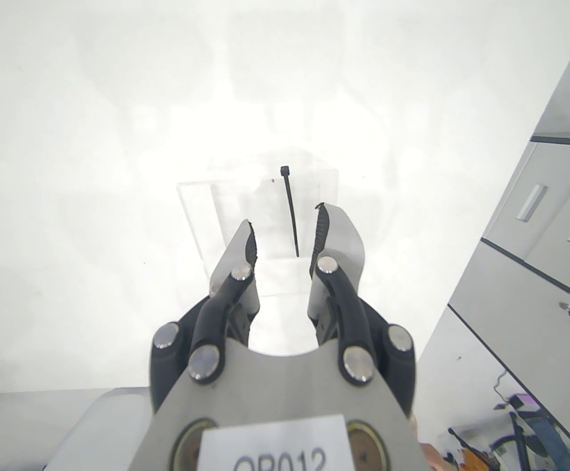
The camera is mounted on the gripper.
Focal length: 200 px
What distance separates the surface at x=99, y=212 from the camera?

Close to 16.0 cm.

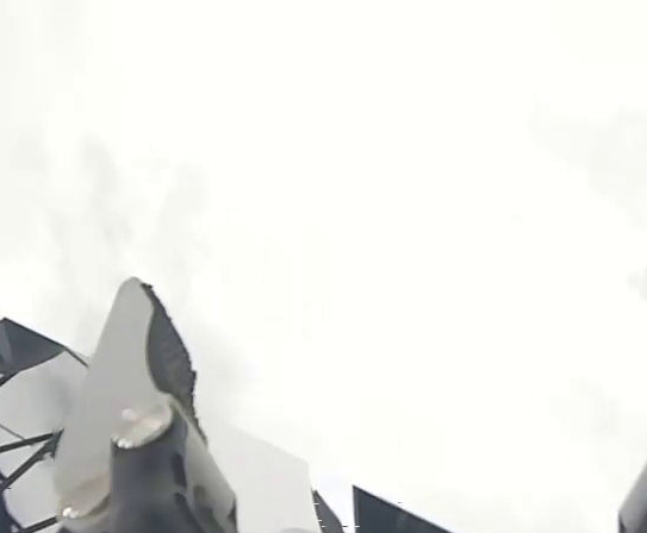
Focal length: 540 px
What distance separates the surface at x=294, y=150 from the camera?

Close to 32.5 cm.

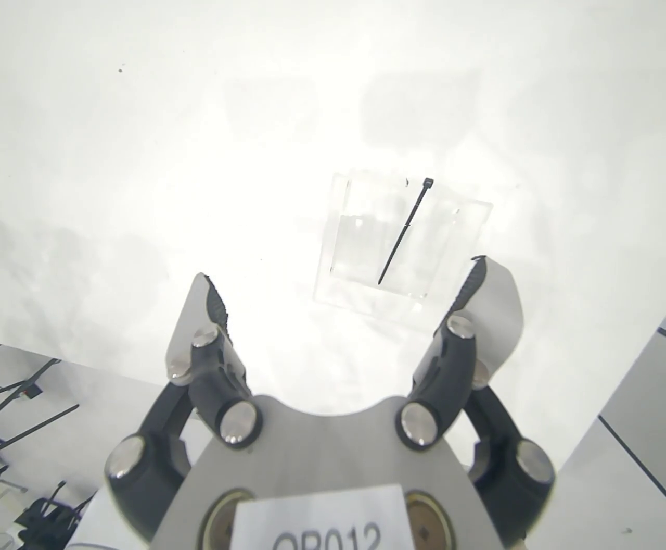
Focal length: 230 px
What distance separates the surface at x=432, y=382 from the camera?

Close to 6.9 cm.

